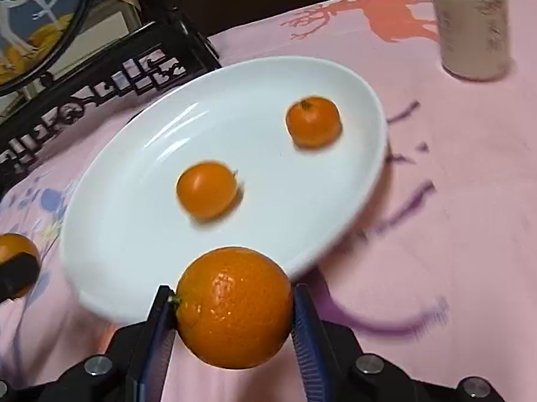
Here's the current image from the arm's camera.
Would you mind estimating how wide the large orange at (235,296) is? [m] Format: JSON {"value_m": 0.036}
Depth-wise, the large orange at (235,296) or the can at (471,0): which comes first? Format: JSON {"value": "large orange"}
Find the distance between the can at (471,0) and the large orange at (235,296). [m] Format: JSON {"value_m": 0.259}
What's the distance from my viewpoint to the white plate at (129,240)? [m] Format: JSON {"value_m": 0.277}
